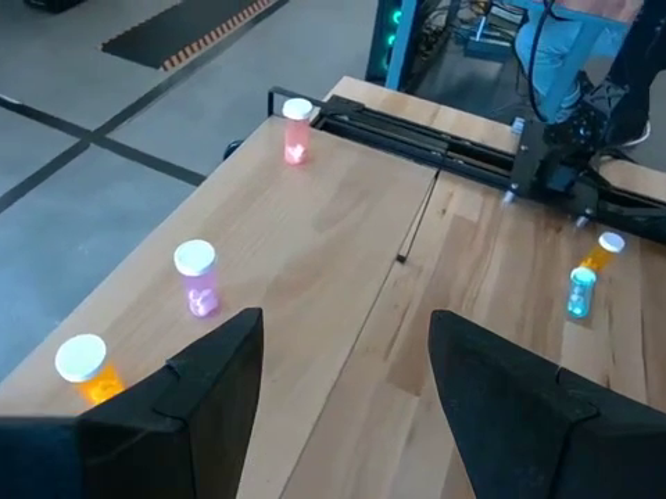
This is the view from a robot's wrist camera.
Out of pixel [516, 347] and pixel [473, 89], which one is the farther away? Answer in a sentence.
Seen from the camera, of pixel [516, 347] and pixel [473, 89] the further one is pixel [473, 89].
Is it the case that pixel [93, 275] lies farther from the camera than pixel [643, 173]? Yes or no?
yes
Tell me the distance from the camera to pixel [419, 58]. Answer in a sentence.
The image puts pixel [419, 58] at a depth of 2.41 m.
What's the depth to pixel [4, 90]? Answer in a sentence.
From the viewpoint of this photo, pixel [4, 90] is 2.17 m away.
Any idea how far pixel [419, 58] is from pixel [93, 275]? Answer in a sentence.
The estimated distance from pixel [93, 275] to pixel [419, 58] is 1.92 m.
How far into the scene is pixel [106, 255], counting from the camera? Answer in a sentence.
The distance between the lens and pixel [106, 255] is 1.56 m.
